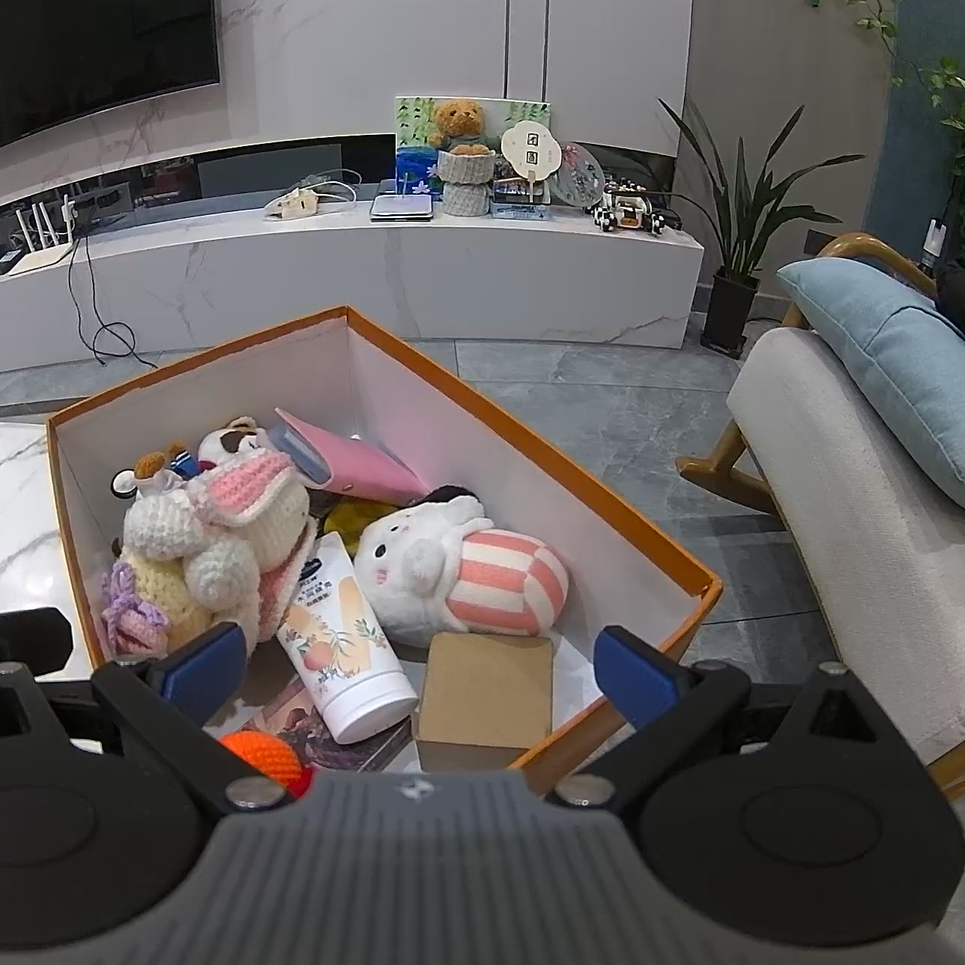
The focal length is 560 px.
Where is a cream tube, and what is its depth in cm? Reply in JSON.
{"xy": [350, 651], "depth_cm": 24.7}
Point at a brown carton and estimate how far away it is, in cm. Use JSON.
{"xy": [484, 688], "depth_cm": 23.6}
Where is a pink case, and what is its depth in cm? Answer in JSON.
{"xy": [350, 462], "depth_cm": 32.3}
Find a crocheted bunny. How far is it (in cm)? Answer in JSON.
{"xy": [222, 537], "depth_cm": 23.4}
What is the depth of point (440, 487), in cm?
35.8
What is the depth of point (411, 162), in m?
1.285
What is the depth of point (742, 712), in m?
0.077
